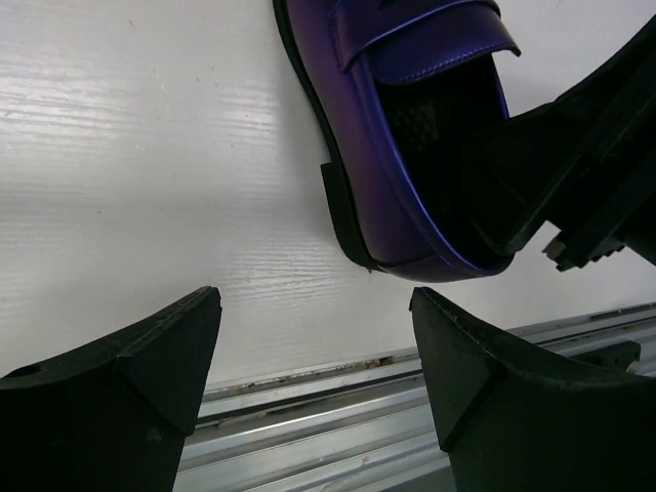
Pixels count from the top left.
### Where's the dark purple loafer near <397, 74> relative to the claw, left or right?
right

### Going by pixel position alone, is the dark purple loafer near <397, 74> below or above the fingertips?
above

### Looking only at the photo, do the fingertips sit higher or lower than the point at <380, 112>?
lower

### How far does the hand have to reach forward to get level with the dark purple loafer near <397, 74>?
0.107 metres

